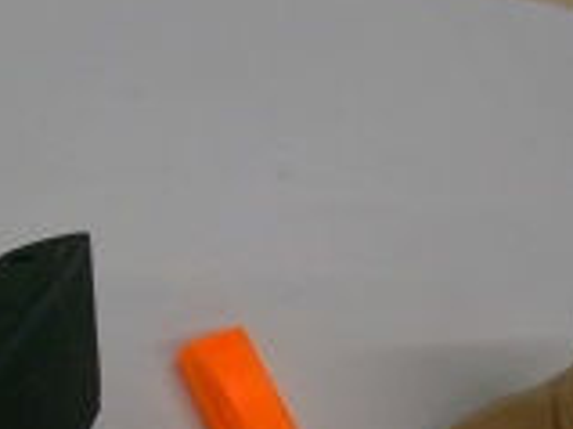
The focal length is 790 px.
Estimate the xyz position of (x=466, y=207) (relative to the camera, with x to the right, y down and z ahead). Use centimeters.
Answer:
(8.0, -0.3, 35.0)

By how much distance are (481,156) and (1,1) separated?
0.717 ft

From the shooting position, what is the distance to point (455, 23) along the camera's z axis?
429 mm

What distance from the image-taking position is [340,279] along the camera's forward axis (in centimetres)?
29.6

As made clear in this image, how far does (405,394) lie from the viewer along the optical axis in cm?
27.8

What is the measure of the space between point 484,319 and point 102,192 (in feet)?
0.519

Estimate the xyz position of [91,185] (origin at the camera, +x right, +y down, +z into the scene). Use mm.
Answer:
(-68, -10, 275)

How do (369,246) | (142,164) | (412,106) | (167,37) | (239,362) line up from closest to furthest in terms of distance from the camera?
1. (239,362)
2. (142,164)
3. (369,246)
4. (167,37)
5. (412,106)

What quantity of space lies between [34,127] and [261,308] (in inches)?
4.02

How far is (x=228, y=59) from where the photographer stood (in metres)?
0.341

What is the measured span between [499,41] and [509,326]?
0.606ft

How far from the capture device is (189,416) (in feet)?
0.789

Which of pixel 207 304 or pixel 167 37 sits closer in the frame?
pixel 207 304

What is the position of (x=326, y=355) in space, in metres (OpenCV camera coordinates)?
(0.014, 0.050, 0.274)

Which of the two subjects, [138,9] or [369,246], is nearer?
[369,246]

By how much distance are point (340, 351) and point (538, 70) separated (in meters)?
0.238

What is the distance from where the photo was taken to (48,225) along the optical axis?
259mm

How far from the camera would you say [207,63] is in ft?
1.097

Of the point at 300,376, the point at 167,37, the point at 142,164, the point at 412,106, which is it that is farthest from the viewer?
the point at 412,106

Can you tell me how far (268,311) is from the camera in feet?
0.903

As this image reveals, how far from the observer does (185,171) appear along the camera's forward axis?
0.972ft

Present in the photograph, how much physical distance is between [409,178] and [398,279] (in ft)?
0.183

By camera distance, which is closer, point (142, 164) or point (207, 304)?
point (207, 304)
